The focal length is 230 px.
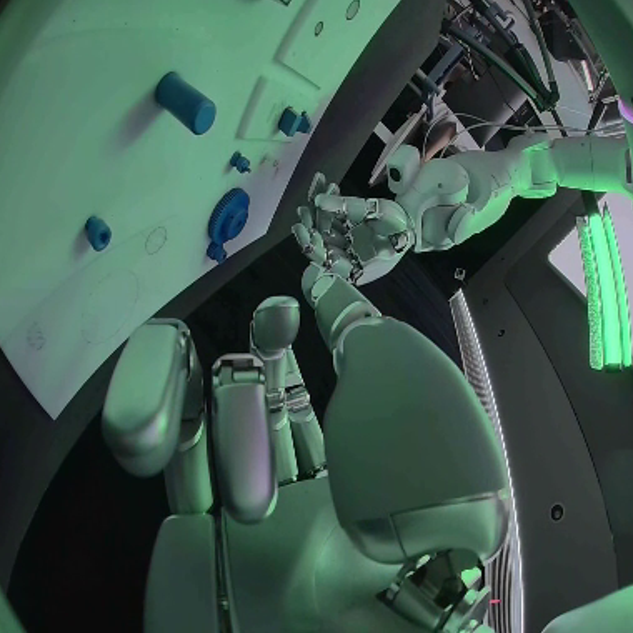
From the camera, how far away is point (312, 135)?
0.335 metres

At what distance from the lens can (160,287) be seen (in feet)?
0.725

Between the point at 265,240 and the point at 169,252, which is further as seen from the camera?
the point at 265,240

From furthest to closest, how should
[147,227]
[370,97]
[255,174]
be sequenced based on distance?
[370,97], [255,174], [147,227]

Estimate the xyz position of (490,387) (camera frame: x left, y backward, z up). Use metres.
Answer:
(-1.687, -1.721, -0.519)

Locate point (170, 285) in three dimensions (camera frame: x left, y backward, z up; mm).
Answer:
(174, -239, 33)

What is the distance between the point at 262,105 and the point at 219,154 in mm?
54

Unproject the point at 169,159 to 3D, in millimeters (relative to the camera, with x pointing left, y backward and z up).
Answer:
(113, -139, 98)

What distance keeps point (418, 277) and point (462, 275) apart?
3.382 ft

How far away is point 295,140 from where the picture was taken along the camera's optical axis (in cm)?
29.3

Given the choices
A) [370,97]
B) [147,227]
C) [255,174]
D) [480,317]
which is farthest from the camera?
[480,317]

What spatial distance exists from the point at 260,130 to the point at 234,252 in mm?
187

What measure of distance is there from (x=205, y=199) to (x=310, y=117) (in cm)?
17.3

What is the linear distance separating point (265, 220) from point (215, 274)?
12.0 centimetres

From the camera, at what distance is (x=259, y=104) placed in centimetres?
17.4

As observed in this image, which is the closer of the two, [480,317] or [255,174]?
[255,174]

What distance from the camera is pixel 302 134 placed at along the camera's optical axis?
29.5cm

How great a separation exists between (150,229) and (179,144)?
63 mm

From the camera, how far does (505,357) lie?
1770 mm

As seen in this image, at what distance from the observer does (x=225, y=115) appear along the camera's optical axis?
0.159 meters

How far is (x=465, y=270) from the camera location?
9.208 feet

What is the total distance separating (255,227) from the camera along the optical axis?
1.259 ft
